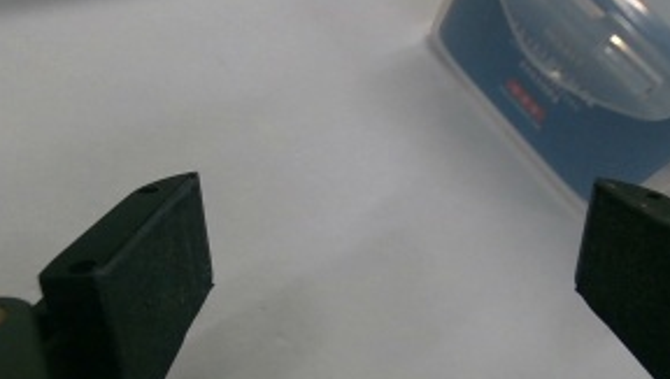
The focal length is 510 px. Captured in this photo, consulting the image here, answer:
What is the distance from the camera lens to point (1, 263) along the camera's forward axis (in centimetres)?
13.7

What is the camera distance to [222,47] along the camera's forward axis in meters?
0.191

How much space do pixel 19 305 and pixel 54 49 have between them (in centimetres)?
12.9

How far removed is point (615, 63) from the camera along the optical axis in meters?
0.154

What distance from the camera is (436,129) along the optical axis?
195 mm

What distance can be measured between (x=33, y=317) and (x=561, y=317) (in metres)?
0.148

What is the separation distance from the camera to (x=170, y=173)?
0.160 metres

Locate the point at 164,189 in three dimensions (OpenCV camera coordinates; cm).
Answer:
(-3.1, 0.0, 9.5)

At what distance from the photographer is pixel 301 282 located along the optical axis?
5.87 inches

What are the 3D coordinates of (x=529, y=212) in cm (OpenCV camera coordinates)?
(7.2, 0.9, 18.2)

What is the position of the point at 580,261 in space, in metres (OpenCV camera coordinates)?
(0.053, 0.015, 0.105)

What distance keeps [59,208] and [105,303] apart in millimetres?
91

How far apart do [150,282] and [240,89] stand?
0.114m

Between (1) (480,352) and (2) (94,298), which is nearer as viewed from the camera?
(2) (94,298)

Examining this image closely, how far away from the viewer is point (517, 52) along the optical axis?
0.182 meters

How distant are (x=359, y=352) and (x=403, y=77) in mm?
114

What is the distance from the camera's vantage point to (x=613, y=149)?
16.6 centimetres

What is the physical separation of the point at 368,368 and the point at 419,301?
2.7cm

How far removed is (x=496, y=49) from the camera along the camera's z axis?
0.190 meters

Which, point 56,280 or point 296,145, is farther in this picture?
point 296,145

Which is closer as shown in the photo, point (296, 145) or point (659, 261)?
point (659, 261)
